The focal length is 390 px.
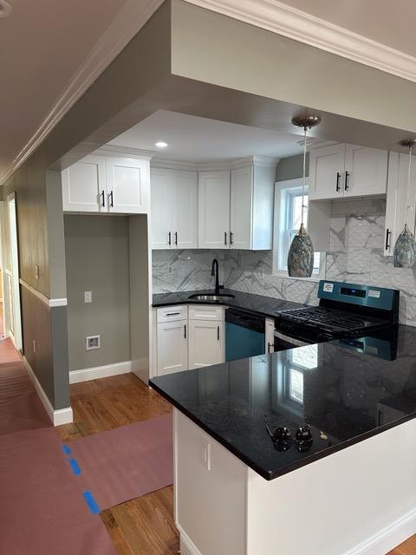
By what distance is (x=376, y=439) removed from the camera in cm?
179

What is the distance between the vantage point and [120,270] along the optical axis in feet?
14.2

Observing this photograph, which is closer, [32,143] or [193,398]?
[193,398]

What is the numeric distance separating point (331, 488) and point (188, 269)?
3.21 meters

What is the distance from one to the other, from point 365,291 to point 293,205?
4.25ft

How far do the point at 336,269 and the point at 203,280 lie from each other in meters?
1.76

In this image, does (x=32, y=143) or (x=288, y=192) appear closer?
(x=32, y=143)

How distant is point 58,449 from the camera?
292 cm

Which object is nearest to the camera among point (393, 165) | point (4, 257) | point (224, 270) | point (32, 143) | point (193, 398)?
point (193, 398)

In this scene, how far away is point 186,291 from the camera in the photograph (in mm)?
4605

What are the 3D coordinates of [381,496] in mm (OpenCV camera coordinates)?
(826, 1040, 1860)

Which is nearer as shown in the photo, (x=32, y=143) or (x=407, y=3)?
(x=407, y=3)

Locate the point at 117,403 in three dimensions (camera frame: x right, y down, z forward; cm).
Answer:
(-86, 119, 370)

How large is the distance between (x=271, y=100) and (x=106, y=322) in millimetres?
3412

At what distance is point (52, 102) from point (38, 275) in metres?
1.79

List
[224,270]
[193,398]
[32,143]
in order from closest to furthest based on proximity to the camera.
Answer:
[193,398]
[32,143]
[224,270]

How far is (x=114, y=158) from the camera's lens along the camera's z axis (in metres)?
3.63

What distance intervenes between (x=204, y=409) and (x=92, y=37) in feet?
5.08

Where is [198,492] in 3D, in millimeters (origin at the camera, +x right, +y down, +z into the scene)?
(-40, 949, 1725)

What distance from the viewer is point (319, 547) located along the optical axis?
1658 millimetres

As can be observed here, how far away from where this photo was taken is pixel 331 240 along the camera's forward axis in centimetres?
347

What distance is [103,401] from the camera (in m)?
3.76

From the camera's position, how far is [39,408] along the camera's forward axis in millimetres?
3600
